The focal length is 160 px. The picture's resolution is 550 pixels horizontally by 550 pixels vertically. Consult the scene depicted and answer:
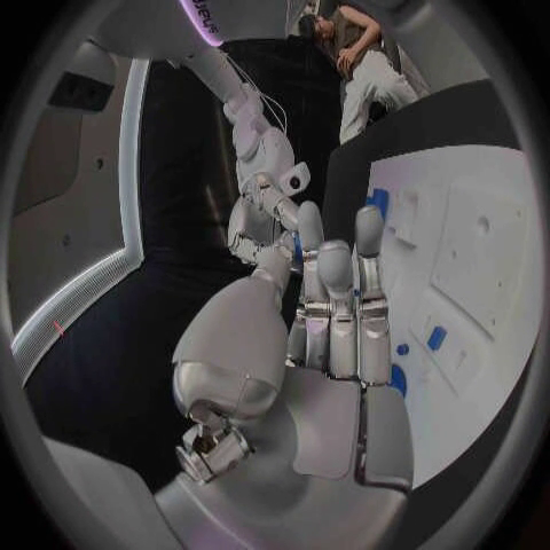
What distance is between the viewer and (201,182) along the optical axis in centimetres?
112.9

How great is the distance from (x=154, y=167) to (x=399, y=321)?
1.77 meters

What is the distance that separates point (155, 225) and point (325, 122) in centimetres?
177.1

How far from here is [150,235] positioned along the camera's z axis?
127.1cm

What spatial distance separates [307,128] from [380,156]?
3.764ft

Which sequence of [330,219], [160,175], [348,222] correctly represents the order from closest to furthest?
1. [348,222]
2. [330,219]
3. [160,175]

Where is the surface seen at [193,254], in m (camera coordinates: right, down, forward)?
(-0.689, -0.132, 1.160)

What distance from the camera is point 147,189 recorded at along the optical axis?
3.557 feet

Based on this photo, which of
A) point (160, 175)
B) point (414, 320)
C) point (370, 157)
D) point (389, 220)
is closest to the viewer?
point (414, 320)

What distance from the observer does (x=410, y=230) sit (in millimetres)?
180

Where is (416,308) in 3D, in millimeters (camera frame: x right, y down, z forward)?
(210, 41, 176)

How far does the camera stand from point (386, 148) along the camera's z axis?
0.802 ft

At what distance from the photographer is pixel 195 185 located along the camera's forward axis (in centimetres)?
113.6

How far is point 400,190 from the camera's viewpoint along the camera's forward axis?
20.2 cm

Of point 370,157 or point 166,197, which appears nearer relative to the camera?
point 370,157

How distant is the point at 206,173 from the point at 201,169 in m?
0.08

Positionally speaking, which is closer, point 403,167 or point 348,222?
point 403,167

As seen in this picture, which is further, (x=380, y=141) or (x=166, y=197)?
(x=166, y=197)

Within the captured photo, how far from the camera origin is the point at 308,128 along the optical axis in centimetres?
109.9

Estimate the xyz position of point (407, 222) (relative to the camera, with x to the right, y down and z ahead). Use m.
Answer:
(0.202, -0.065, 0.187)

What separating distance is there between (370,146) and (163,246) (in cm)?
175.7

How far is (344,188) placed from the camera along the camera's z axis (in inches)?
18.92

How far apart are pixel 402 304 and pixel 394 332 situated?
4.3 centimetres
